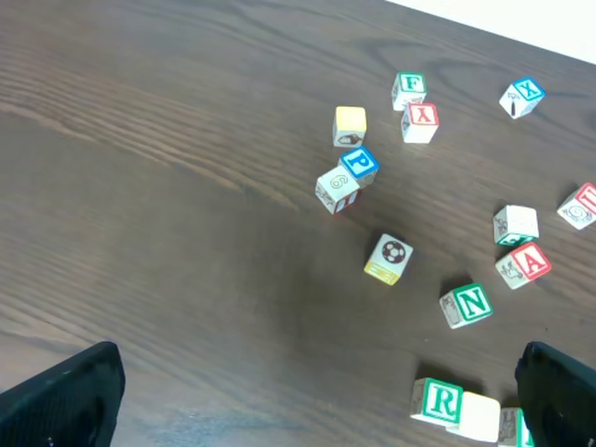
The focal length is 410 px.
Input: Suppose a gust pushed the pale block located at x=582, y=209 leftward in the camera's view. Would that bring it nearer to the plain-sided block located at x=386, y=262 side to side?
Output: Yes
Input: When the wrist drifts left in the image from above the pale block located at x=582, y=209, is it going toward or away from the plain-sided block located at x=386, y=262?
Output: Toward
